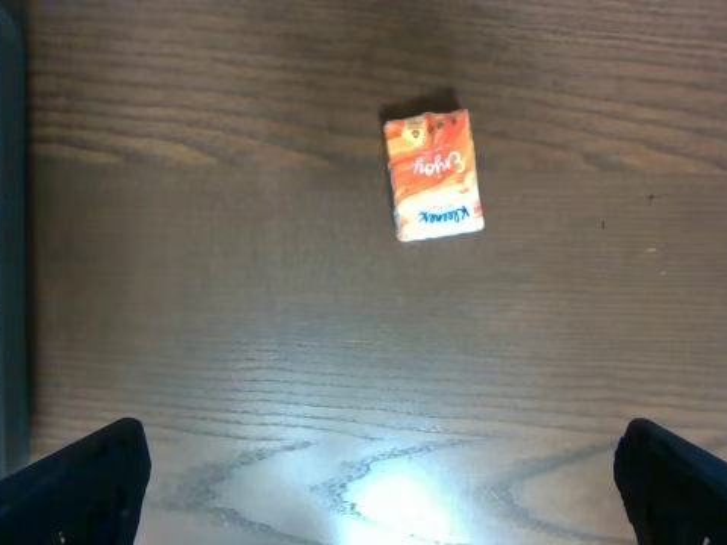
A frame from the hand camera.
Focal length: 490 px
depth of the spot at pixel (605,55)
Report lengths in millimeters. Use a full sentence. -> The spot at pixel (605,55) lies at roughly 323 mm from the camera.
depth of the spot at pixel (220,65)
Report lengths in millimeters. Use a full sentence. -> The spot at pixel (220,65) lies at roughly 320 mm from the camera.
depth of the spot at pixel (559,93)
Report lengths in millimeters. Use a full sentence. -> The spot at pixel (559,93) lies at roughly 323 mm from the camera.
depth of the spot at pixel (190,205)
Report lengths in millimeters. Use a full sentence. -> The spot at pixel (190,205) lies at roughly 322 mm from the camera.
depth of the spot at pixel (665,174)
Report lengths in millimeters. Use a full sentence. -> The spot at pixel (665,174) lies at roughly 325 mm from the camera.
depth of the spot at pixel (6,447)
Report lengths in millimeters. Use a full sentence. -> The spot at pixel (6,447) lies at roughly 289 mm from the camera.
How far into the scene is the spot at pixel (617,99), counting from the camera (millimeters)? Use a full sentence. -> The distance between the lens and the spot at pixel (617,99) is 323 mm.
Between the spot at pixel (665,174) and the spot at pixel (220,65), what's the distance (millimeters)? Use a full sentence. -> Going straight from the spot at pixel (665,174) to the spot at pixel (220,65) covers 305 mm.
